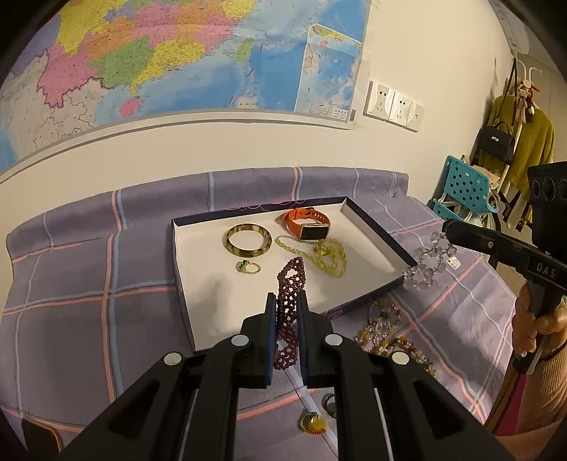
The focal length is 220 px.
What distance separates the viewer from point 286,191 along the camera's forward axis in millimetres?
420

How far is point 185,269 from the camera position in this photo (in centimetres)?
24.1

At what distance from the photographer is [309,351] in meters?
0.075

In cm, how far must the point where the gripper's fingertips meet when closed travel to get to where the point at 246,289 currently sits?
11.4

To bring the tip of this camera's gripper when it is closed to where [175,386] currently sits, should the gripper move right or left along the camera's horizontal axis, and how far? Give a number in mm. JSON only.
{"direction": "left", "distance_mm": 35}

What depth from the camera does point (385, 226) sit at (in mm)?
384

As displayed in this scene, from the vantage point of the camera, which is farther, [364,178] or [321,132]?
[364,178]

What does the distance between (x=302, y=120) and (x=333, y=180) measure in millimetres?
155

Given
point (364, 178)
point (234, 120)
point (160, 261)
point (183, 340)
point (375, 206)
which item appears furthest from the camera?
point (364, 178)

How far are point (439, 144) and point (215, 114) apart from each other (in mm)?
772

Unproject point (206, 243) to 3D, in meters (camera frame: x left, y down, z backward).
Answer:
(0.105, -0.002, -0.279)

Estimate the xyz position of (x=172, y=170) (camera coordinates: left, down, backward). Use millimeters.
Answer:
(188, -126, -316)

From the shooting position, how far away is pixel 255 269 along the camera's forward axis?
0.851 feet

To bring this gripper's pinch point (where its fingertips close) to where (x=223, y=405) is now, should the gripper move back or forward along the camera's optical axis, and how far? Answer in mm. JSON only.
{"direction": "back", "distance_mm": 82}

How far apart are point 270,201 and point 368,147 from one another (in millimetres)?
291

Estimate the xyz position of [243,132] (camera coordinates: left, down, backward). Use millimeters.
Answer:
(70, -194, -333)

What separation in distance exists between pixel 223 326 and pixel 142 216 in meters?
0.245

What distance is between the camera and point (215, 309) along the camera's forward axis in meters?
0.210

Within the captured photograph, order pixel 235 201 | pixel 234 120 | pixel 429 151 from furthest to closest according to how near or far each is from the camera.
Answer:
pixel 429 151
pixel 235 201
pixel 234 120

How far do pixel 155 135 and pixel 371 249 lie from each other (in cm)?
39.0

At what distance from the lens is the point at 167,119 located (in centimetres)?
25.7

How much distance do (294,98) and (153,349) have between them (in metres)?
0.419

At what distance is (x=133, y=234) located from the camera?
260 millimetres

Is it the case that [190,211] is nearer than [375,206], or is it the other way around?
[190,211]

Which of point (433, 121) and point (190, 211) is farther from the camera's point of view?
point (433, 121)

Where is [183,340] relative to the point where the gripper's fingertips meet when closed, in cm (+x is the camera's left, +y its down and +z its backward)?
(9.6, 5.6, -4.6)

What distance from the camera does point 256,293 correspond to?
0.768ft
